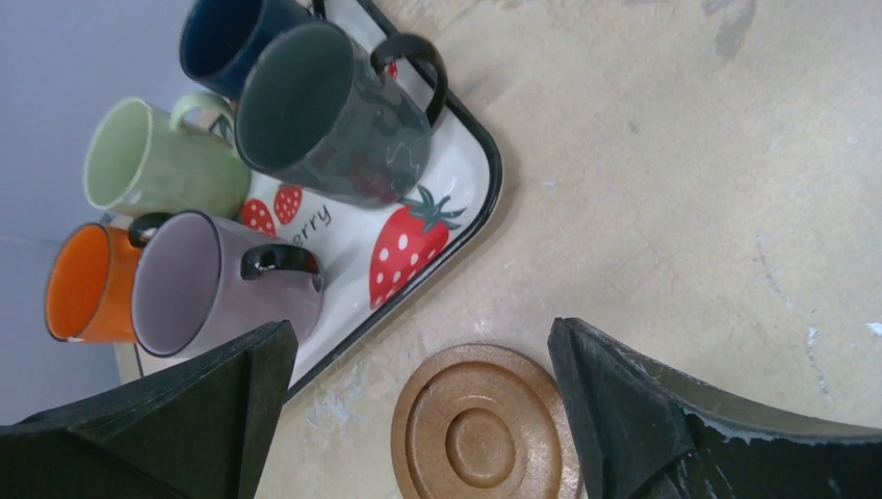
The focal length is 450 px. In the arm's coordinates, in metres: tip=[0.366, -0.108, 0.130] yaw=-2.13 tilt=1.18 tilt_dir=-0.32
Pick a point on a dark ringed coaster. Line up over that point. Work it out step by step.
Dark ringed coaster: pixel (482, 431)
Going straight down, the gripper lands at: (536, 349)
Gap right in the picture ≈ -0.032 m
Gap up in the picture ≈ -0.043 m
Picture right, in the arm's axes = (cos(yaw), sin(yaw)) = (cos(-2.13), sin(-2.13)) = (-0.531, -0.848)
Picture up, in the arm's axes = (-sin(yaw), cos(yaw)) = (0.848, -0.531)
Move = gap right * picture right + gap up * picture up = -0.032 * (-0.531, -0.848) + (-0.043) * (0.848, -0.531) = (-0.019, 0.050) m
Target = tip + move = (0.366, -0.108) + (-0.019, 0.050) = (0.347, -0.058) m
Distance to move = sqrt((-0.019)^2 + 0.050^2) = 0.053 m
Lined up to begin with (within 0.02 m)? 0.053 >= 0.02, so no
